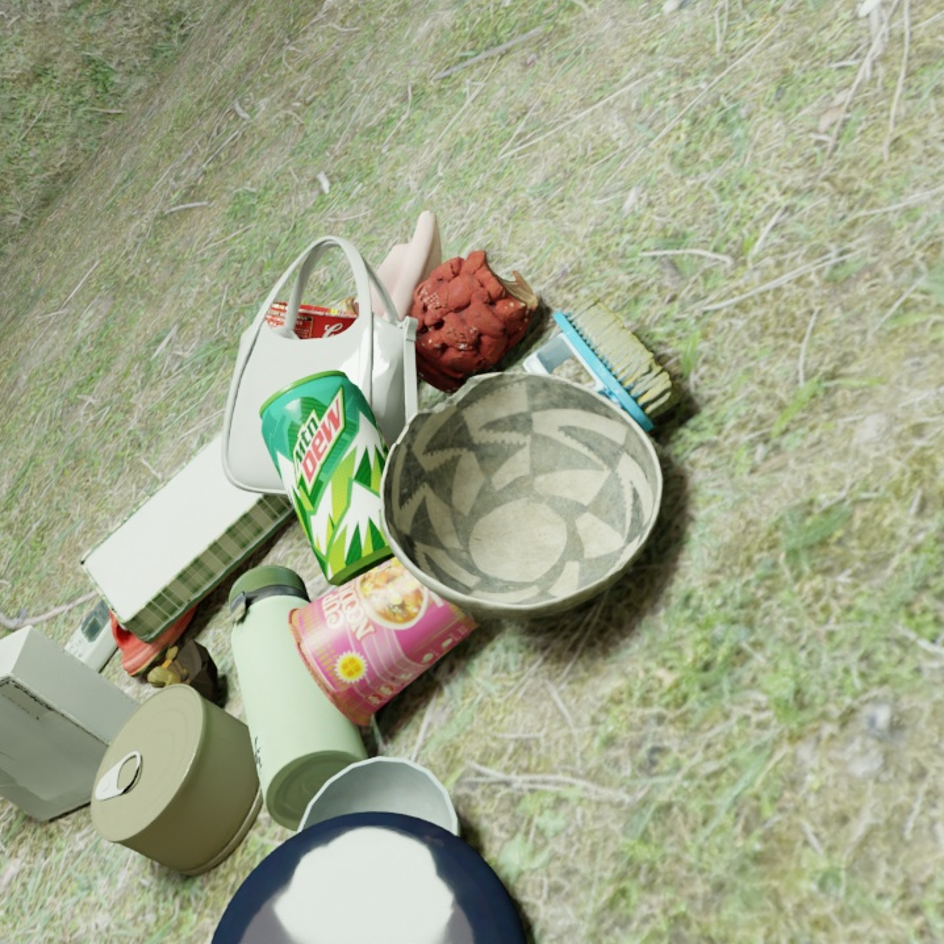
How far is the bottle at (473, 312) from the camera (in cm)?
101.0
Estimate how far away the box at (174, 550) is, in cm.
112.4
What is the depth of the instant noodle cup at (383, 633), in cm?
84.0
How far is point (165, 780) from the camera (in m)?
0.895
